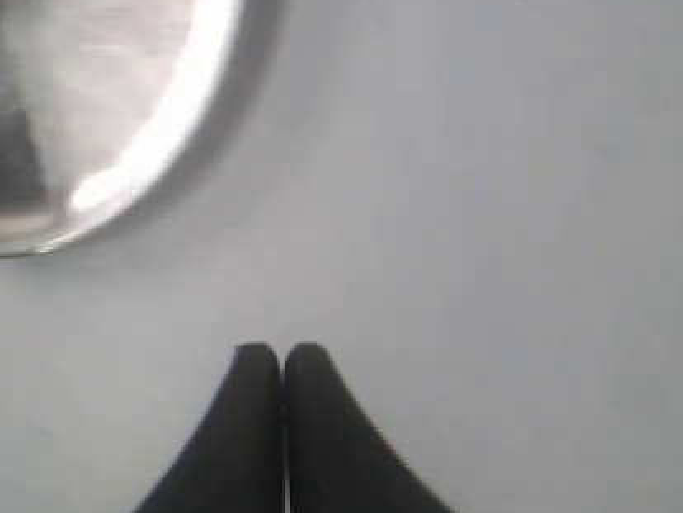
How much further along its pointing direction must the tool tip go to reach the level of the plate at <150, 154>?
20.2 centimetres or so.
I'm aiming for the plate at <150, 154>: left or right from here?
Looks like left.
